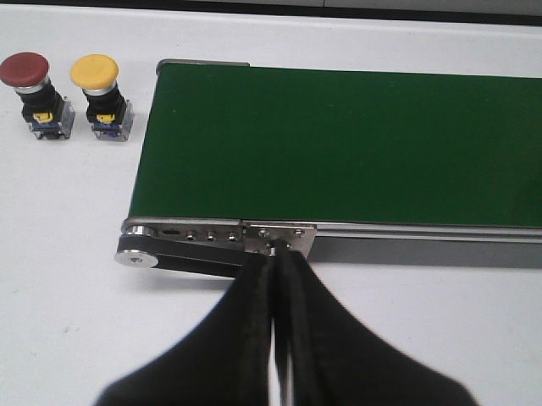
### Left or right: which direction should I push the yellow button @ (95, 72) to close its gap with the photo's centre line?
right

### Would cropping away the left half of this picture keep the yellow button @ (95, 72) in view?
no

